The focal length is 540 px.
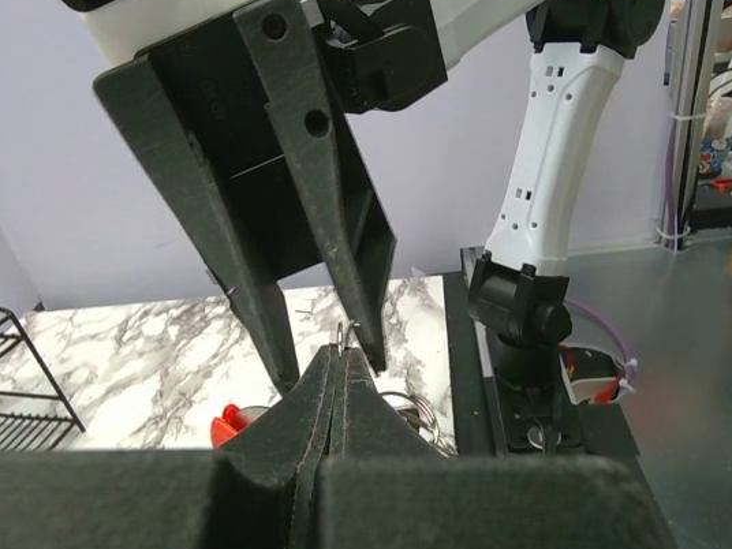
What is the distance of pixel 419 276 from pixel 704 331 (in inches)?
15.52

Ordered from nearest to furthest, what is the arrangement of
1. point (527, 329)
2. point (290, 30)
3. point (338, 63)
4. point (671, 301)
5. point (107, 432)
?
point (290, 30)
point (338, 63)
point (527, 329)
point (107, 432)
point (671, 301)

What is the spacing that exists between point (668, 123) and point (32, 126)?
0.893m

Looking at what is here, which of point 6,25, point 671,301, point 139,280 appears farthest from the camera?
point 139,280

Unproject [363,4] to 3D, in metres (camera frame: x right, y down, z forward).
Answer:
(-0.001, -0.152, 0.305)

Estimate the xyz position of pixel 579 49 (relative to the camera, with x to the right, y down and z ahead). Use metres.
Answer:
(0.167, -0.176, 0.422)

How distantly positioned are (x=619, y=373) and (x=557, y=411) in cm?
9.8

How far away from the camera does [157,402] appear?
64.0 centimetres

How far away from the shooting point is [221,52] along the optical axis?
0.584ft

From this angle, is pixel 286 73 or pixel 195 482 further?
pixel 286 73

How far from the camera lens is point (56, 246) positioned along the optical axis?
0.889 m

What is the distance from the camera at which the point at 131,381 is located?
0.685 m

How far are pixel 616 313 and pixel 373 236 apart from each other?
52.7 centimetres

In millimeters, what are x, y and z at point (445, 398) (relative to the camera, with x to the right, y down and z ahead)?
(86, 133, 572)

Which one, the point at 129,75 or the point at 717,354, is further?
the point at 717,354

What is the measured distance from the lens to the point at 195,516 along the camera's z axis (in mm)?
34

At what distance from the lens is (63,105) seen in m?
0.769

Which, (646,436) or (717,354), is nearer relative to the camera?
(646,436)

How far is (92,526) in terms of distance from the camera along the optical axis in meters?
0.031

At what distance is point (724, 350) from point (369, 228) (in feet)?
1.714

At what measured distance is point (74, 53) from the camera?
0.733m

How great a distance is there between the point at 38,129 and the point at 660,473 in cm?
89.7

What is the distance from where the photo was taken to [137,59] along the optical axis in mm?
172
